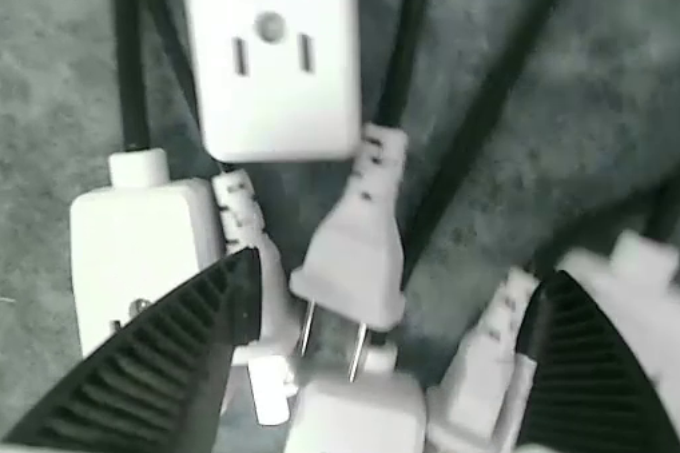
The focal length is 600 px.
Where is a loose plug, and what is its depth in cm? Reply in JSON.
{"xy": [350, 255], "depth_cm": 12.2}
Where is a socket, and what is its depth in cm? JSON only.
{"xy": [344, 446], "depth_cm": 12.7}
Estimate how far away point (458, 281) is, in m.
0.138
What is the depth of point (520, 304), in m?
0.125
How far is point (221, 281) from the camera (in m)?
0.112
